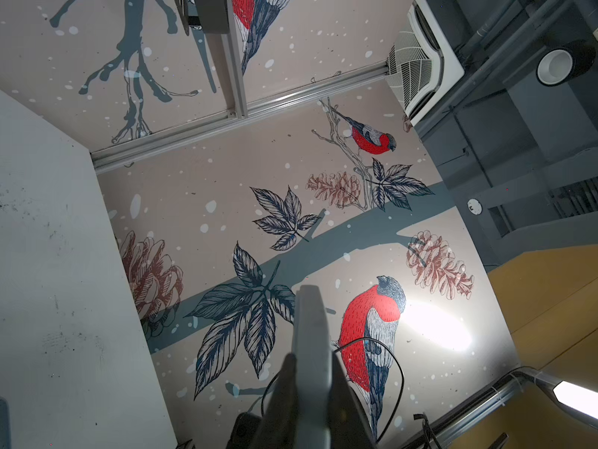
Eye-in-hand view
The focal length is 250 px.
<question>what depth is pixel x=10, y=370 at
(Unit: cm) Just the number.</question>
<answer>31.6</answer>
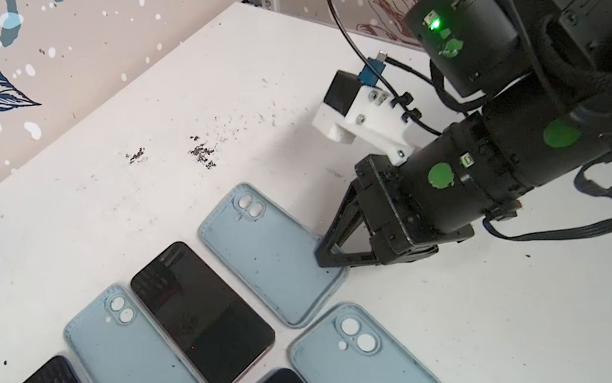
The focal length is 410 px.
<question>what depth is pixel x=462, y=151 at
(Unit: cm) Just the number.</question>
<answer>29.1</answer>
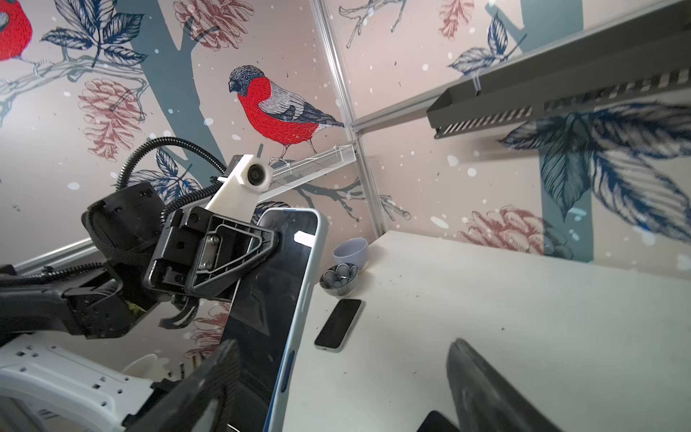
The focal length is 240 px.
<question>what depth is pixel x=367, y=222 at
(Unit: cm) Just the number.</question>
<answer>100.8</answer>
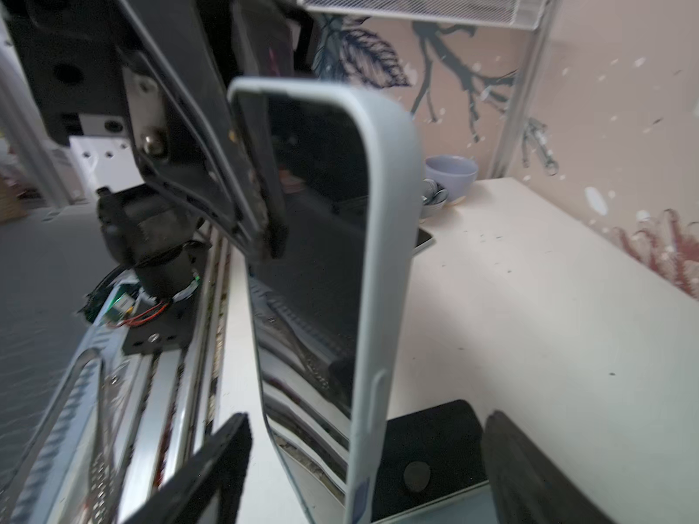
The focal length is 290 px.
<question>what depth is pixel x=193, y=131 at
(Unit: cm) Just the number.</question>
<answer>8.8</answer>
